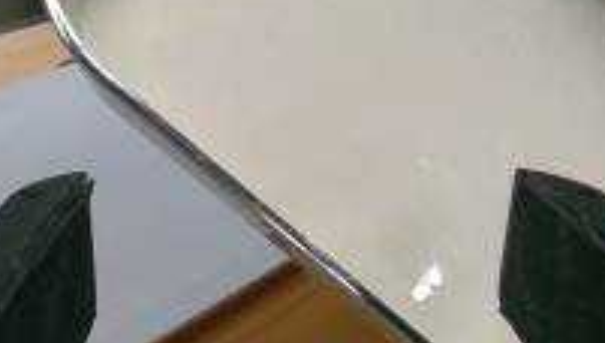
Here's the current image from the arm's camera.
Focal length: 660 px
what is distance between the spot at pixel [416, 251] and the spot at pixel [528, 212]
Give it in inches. 2.5 in
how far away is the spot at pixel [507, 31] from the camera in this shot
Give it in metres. 0.194 m
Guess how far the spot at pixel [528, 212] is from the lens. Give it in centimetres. 9.7 cm
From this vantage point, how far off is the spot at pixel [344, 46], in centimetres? 17.1 cm
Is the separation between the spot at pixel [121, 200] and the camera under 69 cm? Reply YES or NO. YES
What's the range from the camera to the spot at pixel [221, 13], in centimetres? 16.0 cm
